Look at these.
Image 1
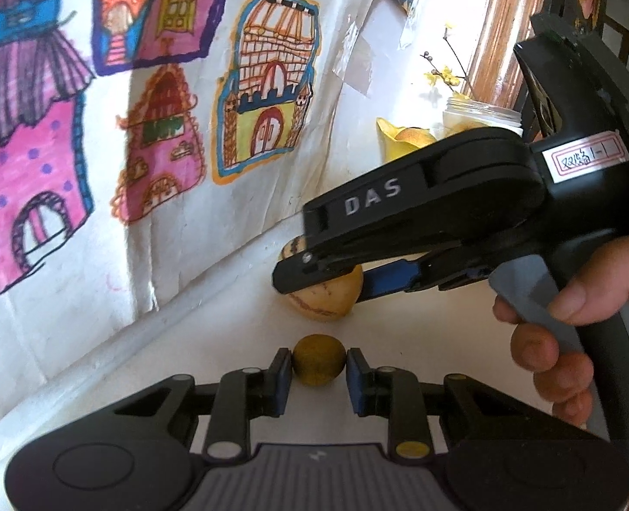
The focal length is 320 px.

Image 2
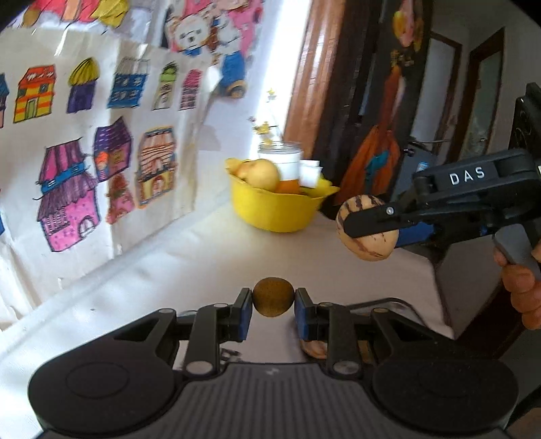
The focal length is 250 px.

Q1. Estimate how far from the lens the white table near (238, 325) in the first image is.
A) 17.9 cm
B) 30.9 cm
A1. A) 17.9 cm

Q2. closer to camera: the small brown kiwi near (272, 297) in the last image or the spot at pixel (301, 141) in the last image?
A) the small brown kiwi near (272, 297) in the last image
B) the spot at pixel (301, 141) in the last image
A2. A) the small brown kiwi near (272, 297) in the last image

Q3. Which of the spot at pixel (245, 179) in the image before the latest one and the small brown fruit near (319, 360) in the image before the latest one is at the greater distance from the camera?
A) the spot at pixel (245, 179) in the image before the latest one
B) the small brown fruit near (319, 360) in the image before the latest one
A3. A) the spot at pixel (245, 179) in the image before the latest one

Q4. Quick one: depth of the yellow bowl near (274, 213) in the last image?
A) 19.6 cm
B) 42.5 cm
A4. B) 42.5 cm

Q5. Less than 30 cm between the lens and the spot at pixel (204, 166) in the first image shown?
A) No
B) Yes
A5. B) Yes

